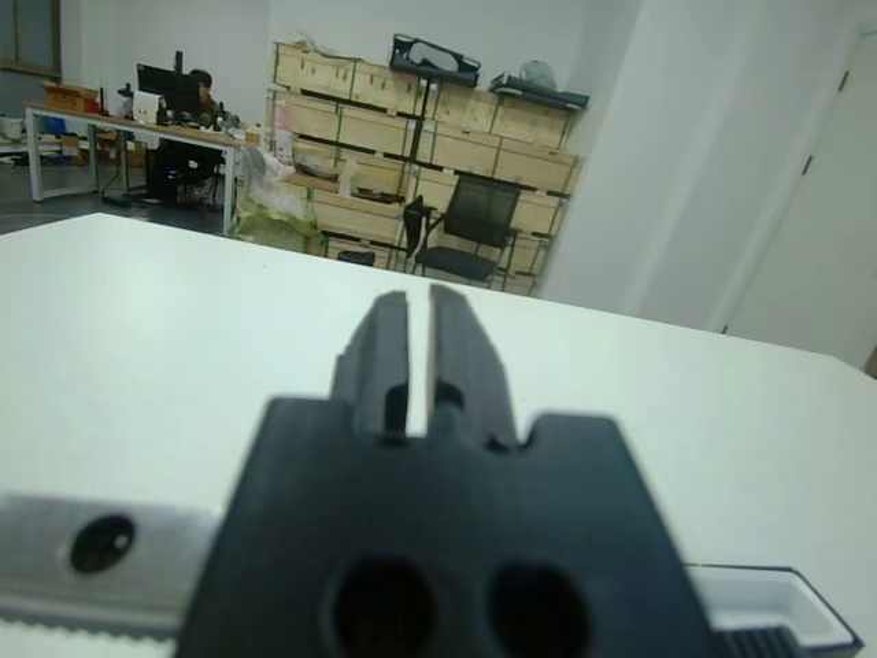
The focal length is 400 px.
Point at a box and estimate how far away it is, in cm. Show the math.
Pixel: (62, 96)
Opposite edges: (47, 94), (97, 103)
Apparent span = √((97 - 47)² + (103 - 94)²) = 51 px
Physical span ≈ 35.0 cm
Distance from the camera = focal length · physical span / apparent span = 400 · 35.0 / 51 = 274.5 cm
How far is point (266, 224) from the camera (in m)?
2.551
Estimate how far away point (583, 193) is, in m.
2.451
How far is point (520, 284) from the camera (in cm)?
296.9
